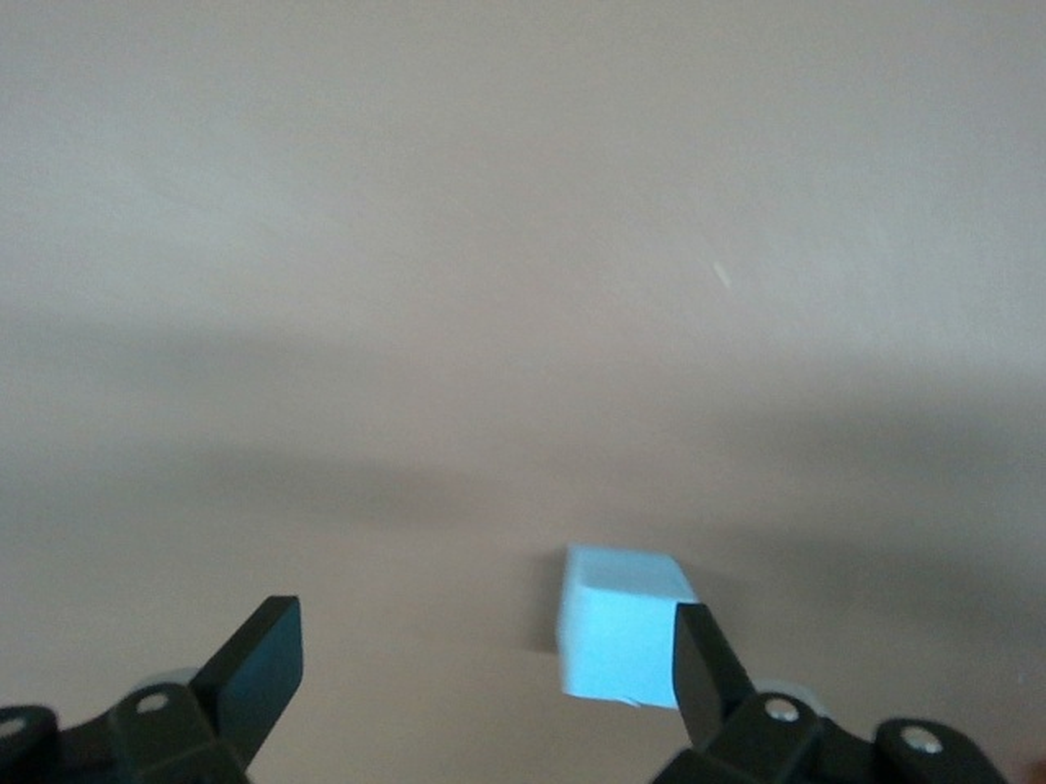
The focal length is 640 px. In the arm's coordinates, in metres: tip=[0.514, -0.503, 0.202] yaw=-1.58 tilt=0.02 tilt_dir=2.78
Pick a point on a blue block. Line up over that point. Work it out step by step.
Blue block: at (623, 595)
Spot straight below the gripper: (512, 470)
Gap right in the picture ≈ 0.054 m
Gap up in the picture ≈ -0.049 m
Picture right, in the arm's axes = (cos(yaw), sin(yaw)) = (cos(-1.58), sin(-1.58)) = (-0.009, -1.000)
Picture up, in the arm's axes = (-sin(yaw), cos(yaw)) = (1.000, -0.009)
Move = gap right × picture right + gap up × picture up = 0.054 × (-0.009, -1.000) + (-0.049) × (1.000, -0.009) = (-0.049, -0.054) m
Target = tip + move = (0.514, -0.503) + (-0.049, -0.054) = (0.465, -0.557) m
Distance to move = √((-0.049)² + (-0.054)²) = 0.073 m
Already lined up (within 0.02 m)? 0.073 ≥ 0.02, so no
